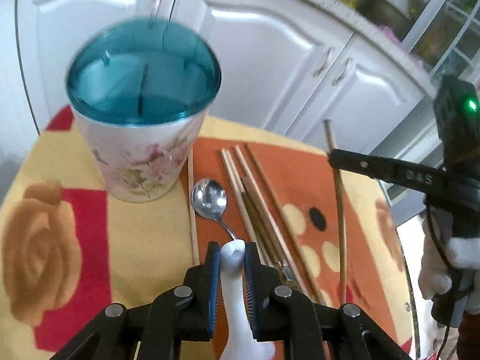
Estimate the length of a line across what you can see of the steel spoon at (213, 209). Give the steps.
True span ≈ 3.0 cm
Edges: (196, 214), (226, 207)
Apparent span = sqrt((226 - 196)^2 + (214 - 207)^2) = 31 px
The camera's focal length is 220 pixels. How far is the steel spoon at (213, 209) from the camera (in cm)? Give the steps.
Depth = focal length * true span / apparent span = 220 * 3.0 / 31 = 21.3 cm
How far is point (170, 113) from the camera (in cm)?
12.7
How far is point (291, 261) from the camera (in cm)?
22.4
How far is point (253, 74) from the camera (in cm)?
52.9
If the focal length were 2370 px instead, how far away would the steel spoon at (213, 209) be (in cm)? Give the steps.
Depth = focal length * true span / apparent span = 2370 * 3.0 / 31 = 229.4 cm
